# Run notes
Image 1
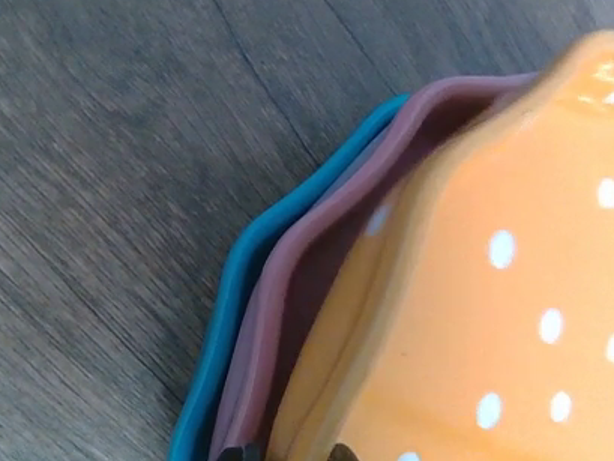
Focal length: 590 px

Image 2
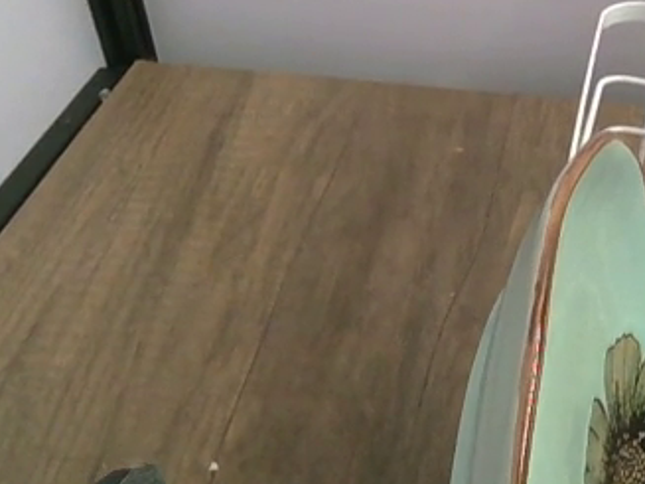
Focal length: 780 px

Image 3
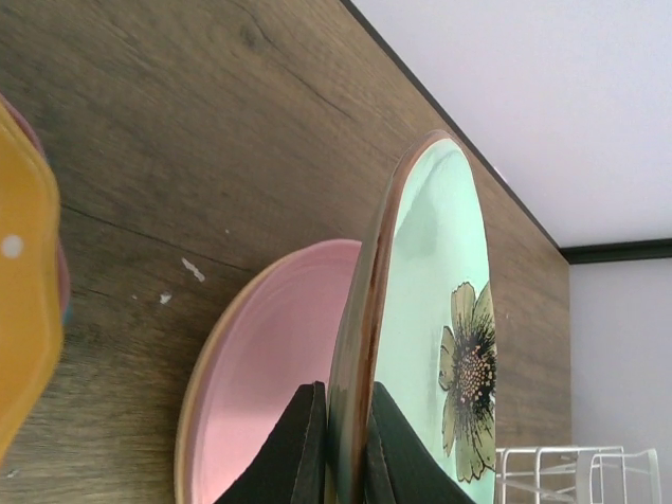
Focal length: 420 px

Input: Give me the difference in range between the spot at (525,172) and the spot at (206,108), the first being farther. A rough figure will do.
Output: 0.36 meters
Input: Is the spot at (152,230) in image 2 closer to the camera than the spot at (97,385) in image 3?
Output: no
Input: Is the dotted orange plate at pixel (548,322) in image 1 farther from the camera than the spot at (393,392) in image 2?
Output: no
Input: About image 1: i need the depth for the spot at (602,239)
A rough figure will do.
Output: 0.14 meters
